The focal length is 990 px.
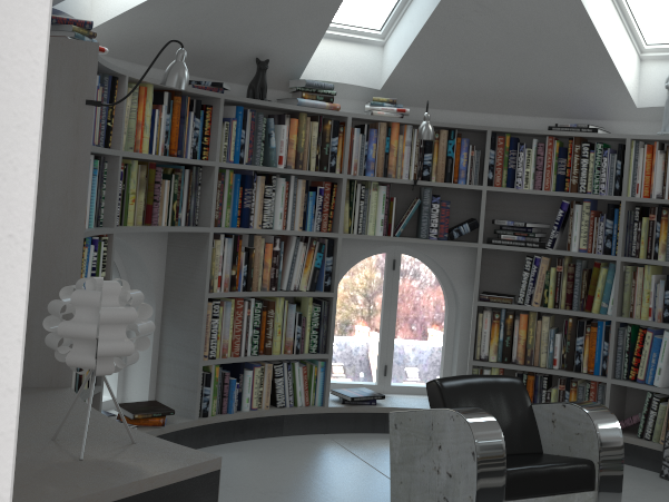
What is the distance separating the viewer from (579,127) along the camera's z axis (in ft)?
20.5

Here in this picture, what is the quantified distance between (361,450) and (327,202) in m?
1.55

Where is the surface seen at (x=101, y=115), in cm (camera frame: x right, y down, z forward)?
(-108, -64, 469)

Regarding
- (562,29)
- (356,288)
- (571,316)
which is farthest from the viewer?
(356,288)

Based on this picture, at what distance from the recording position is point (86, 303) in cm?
302

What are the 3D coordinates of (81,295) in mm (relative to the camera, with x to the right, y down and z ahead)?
(-750, 130, 3025)

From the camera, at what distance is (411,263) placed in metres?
33.6

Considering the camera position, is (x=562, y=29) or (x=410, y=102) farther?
(x=410, y=102)

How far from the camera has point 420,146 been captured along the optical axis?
6435mm

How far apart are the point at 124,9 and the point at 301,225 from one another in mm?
1870

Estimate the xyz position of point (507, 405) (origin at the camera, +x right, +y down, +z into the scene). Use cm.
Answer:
(83, 74, 472)

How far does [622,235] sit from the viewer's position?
608cm

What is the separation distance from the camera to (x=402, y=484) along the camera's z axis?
14.9 ft

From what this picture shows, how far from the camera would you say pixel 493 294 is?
21.4 feet

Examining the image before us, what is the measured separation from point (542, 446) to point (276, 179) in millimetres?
2427

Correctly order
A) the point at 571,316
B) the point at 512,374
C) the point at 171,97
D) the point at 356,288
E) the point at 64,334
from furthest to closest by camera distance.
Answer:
the point at 356,288 → the point at 512,374 → the point at 571,316 → the point at 171,97 → the point at 64,334

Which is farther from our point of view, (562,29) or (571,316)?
(571,316)

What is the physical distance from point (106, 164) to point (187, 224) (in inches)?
34.4

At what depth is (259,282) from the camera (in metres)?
6.11

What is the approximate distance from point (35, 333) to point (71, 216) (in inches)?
18.6

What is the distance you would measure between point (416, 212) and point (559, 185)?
1004 millimetres

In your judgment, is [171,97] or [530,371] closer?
[171,97]

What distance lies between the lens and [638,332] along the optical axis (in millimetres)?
6054
